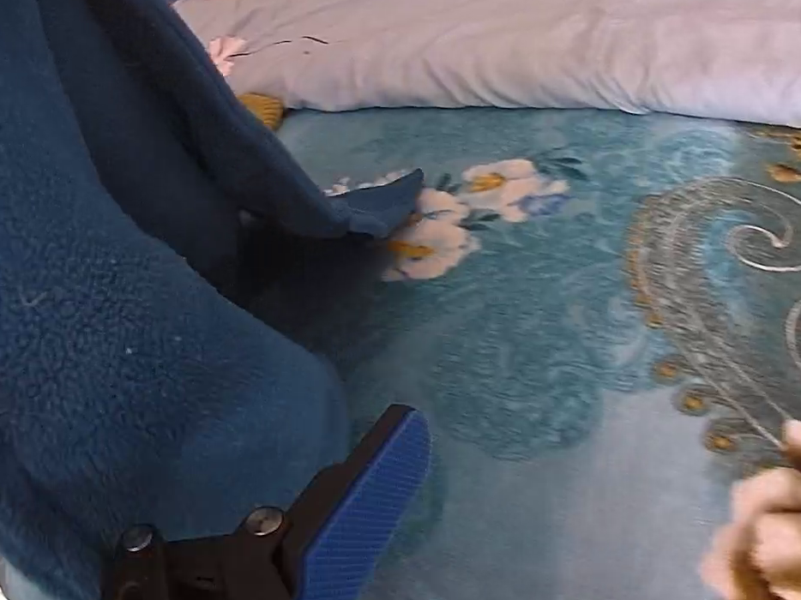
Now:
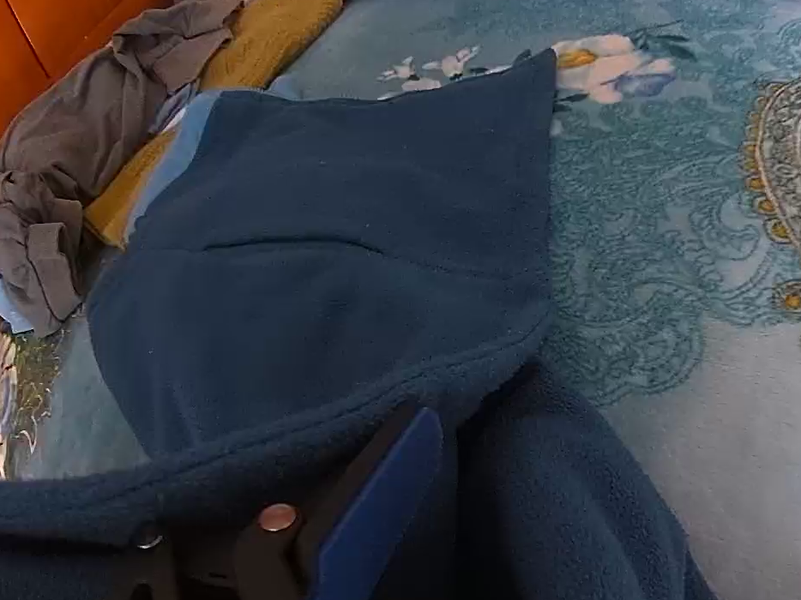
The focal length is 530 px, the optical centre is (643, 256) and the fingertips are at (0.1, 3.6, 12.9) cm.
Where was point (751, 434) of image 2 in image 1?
[638, 469]
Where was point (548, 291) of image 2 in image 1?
[477, 376]
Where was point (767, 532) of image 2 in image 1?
[659, 538]
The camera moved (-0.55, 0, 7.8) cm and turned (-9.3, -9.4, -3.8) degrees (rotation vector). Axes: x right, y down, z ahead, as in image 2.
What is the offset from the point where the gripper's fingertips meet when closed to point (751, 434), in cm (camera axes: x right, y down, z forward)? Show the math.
In image 1: (638, 469)
Lens distortion: too large to triangulate
Estimated depth ≈ 19.6 cm
Right of the camera ≈ 4.2 cm
Down from the camera ≈ 6.9 cm
Offset = (right, down, depth) − fingertips = (4.2, 6.9, 19.6) − (0.1, 3.6, 12.9) = (4.1, 3.3, 6.7) cm
Between the fingers? no
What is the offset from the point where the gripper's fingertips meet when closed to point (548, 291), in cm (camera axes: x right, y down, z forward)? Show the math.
In image 1: (477, 376)
Lens distortion: too large to triangulate
Estimated depth ≈ 22.2 cm
Right of the camera = (x − centre x) × depth / focal length = (548 − 643) × 22.2 / 530 = -4.0 cm
Down from the camera = (y − centre y) × depth / focal length = (291 − 256) × 22.2 / 530 = 1.5 cm
Offset = (right, down, depth) − fingertips = (-4.0, 1.5, 22.2) − (0.1, 3.6, 12.9) = (-4.1, -2.1, 9.3) cm
Between the fingers? no
